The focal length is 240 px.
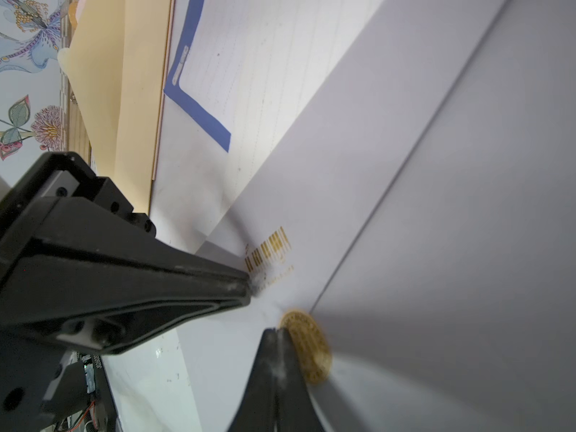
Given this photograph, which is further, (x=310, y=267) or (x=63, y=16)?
(x=63, y=16)

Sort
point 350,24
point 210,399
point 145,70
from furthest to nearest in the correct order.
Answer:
point 145,70 > point 210,399 > point 350,24

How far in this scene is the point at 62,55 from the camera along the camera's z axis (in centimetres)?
22.2

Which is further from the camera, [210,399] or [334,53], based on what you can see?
[210,399]

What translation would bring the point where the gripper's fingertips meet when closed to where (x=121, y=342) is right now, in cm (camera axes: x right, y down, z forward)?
(-6.5, 0.2, 0.2)

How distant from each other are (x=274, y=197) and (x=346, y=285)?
0.137 feet

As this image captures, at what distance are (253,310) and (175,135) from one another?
119mm

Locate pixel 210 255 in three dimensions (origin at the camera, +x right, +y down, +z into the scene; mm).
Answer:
(-44, 20, 135)

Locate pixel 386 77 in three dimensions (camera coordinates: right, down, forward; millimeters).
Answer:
(27, -36, 67)

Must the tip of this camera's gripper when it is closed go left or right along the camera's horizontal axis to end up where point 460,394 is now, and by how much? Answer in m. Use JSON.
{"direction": "right", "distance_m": 0.047}

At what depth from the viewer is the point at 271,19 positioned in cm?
9.6

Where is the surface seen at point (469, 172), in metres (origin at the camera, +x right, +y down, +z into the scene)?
(0.041, -0.009, 0.057)

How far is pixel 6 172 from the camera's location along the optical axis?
17.61 inches

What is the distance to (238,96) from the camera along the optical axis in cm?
11.3

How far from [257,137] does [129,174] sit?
0.607 feet

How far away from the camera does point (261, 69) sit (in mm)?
102

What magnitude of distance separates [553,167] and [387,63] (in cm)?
4.3

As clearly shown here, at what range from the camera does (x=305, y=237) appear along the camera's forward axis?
90 mm

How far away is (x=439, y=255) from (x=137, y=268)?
93 millimetres

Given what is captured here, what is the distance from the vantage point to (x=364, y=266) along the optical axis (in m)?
0.076

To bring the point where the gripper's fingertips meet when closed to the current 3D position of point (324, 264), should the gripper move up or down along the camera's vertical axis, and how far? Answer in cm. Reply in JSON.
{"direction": "up", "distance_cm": 3.2}

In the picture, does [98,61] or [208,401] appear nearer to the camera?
[208,401]

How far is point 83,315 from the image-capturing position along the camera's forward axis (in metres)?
0.073

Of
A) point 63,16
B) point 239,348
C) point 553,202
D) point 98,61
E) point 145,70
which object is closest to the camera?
point 553,202

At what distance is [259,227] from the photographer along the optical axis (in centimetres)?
10.6

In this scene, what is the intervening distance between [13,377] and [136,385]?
0.211 meters

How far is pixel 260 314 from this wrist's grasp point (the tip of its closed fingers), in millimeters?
16
